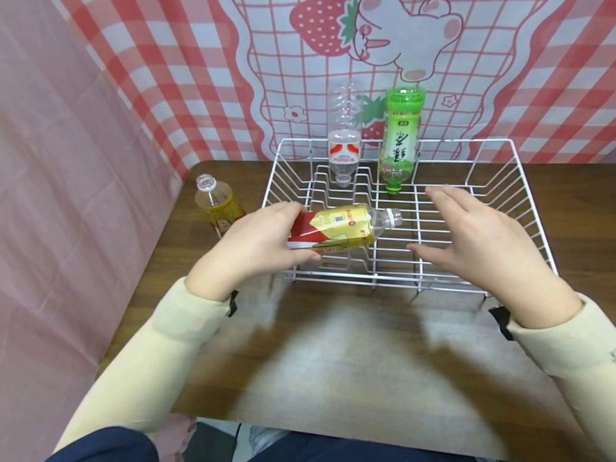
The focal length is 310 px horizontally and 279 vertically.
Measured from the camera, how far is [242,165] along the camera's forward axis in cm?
78.7

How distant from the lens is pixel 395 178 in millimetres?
613

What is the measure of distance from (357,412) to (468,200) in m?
0.368

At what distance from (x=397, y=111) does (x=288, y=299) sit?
41.3 cm

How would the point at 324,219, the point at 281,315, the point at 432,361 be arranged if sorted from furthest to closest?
the point at 281,315
the point at 432,361
the point at 324,219

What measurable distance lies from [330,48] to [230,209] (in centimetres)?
33.9

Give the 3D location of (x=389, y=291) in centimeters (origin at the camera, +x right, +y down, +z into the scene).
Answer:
(14.6, 11.9, 55.4)

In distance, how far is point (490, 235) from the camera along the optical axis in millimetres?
309

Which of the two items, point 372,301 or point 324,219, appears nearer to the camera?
point 324,219

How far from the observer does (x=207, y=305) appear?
32.8cm

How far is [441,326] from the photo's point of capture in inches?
20.07

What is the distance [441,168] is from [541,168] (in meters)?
0.200

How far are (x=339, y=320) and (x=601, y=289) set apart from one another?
0.430 m

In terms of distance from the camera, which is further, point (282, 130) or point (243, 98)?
point (282, 130)

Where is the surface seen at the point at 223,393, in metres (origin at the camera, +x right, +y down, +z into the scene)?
(-0.132, 0.280, 0.487)

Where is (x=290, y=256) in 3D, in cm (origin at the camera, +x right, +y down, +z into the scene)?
(-2.2, 3.4, 37.9)

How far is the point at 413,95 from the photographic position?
0.522 m

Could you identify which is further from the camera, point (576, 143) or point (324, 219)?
point (576, 143)

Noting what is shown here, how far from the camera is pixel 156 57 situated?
0.547 metres

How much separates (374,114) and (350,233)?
0.339 meters

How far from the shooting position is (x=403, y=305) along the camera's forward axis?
1.747 ft

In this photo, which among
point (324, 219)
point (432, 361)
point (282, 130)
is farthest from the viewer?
point (282, 130)

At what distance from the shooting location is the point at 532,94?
539 millimetres
